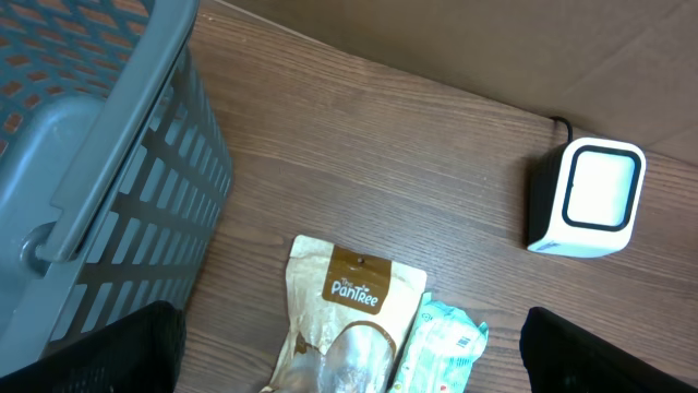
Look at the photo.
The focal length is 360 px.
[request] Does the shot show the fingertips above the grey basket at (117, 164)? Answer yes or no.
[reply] No
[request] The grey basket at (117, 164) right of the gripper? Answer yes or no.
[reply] No
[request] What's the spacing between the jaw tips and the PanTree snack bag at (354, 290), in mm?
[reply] 280 mm
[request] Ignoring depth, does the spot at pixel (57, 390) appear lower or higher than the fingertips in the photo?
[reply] Lower
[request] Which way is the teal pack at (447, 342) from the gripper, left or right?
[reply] Right
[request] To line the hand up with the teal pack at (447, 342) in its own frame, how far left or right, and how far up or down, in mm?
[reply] Right: 103 mm, down: 229 mm
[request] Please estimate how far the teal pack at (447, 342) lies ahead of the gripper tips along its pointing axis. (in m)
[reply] 0.20 m
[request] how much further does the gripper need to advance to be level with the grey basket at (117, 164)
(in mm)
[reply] 69 mm
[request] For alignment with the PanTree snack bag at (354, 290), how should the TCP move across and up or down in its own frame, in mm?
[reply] Right: 5 mm, down: 176 mm
